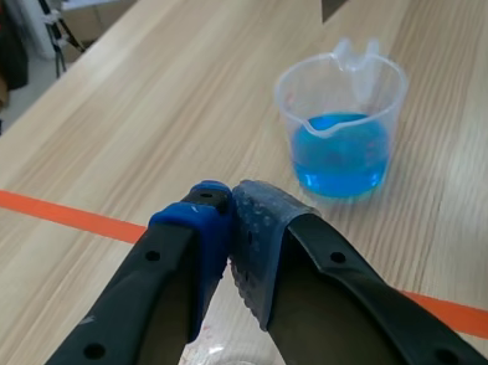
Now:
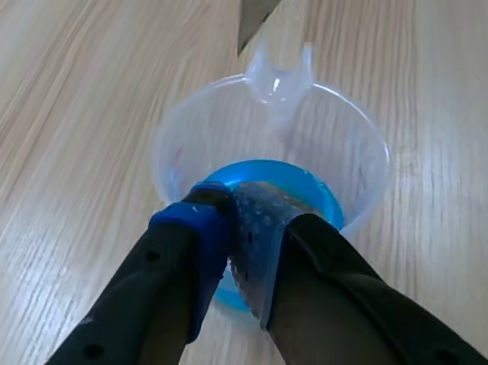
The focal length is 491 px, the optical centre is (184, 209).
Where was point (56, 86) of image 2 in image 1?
[216, 84]
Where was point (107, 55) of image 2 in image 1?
[251, 66]
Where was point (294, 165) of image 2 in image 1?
[364, 114]
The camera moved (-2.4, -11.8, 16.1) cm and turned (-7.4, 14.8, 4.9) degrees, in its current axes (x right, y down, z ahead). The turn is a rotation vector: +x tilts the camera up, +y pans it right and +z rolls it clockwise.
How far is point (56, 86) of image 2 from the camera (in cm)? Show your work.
In image 1: (216, 84)
Lens distortion: small
Corrected for the turn = (216, 84) rotated by (7.4, -14.8, -4.9) degrees = (72, 13)
Parallax in y = 13 - 86 = -73 px
Pixels from centre = 13 - 209 = -196 px
Depth = (focal length × move down - pixels from centre × move ahead) / parallax = (491 × (-11.8) - (-196) × 16.1) / (-73) = (-5793.8 - (-3155.6)) / (-73) = -2638.2 / (-73) = 36.1 cm
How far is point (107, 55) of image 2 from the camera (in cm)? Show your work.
In image 1: (251, 66)
Lens distortion: small
Corrected for the turn = (251, 66) rotated by (7.4, -14.8, -4.9) degrees = (108, -6)
Parallax in y = -6 - 55 = -61 px
Pixels from centre = -6 - 209 = -215 px
Depth = (focal length × move down - pixels from centre × move ahead) / parallax = (491 × (-11.8) - (-215) × 16.1) / (-61) = (-5793.8 - (-3461.5)) / (-61) = -2332.3 / (-61) = 38.2 cm
